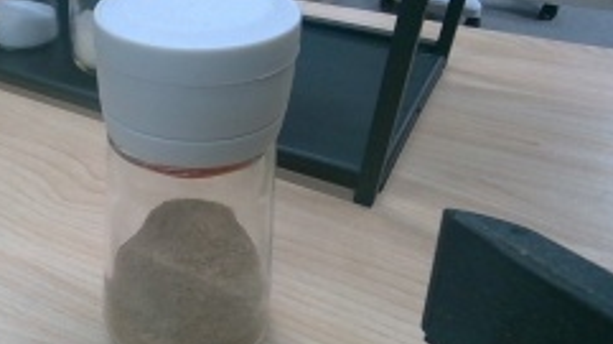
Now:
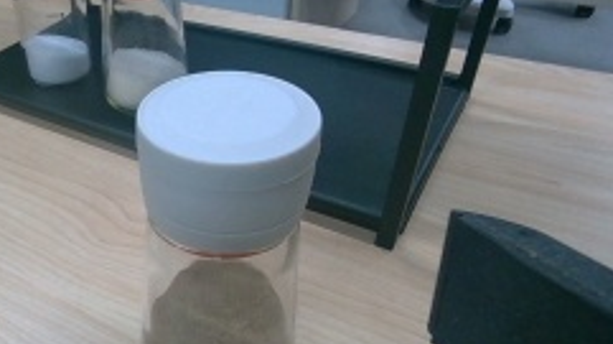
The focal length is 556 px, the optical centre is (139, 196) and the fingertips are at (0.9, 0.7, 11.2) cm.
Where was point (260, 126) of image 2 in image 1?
[234, 16]
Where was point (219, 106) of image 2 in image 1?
[189, 1]
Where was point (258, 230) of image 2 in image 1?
[234, 137]
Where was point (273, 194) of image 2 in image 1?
[250, 91]
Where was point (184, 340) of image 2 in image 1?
[150, 287]
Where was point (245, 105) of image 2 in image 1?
[217, 0]
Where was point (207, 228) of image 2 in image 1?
[176, 135]
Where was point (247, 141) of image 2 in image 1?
[221, 29]
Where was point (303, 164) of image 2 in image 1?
[284, 55]
